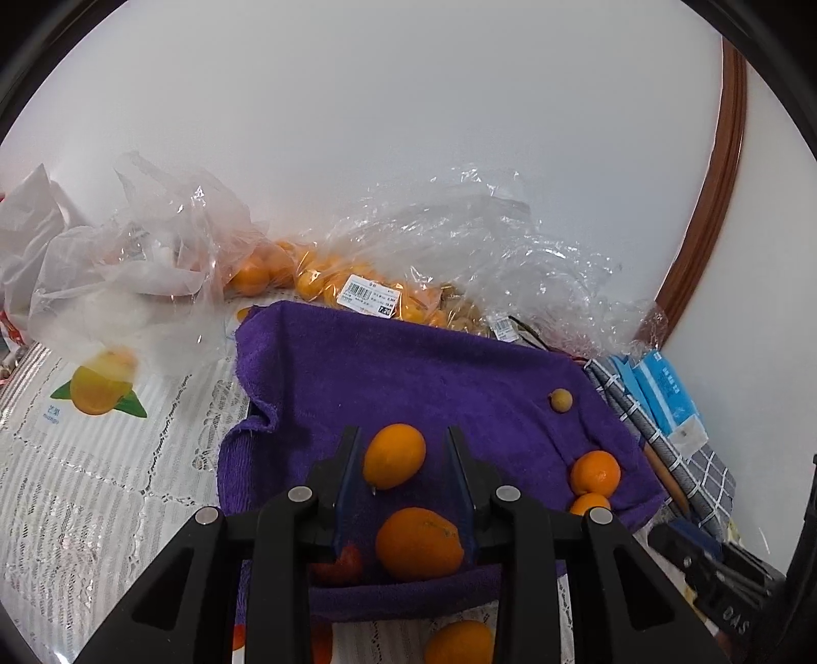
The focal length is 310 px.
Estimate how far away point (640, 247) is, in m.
0.46
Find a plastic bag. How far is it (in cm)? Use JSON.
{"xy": [174, 243], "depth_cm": 15.2}
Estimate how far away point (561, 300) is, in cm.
43.1
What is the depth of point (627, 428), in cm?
25.6
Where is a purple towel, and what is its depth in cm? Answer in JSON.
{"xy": [319, 372], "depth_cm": 22.9}
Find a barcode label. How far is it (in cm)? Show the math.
Position in the image: (364, 296)
Opposite edges: (342, 288), (394, 306)
Size in pixels = √((394 − 342)² + (306 − 288)²) = 55 px
Real size ≈ 5.7 cm
Depth = focal length × real size ÷ size in pixels = 310 × 5.7 ÷ 55 = 32.1 cm
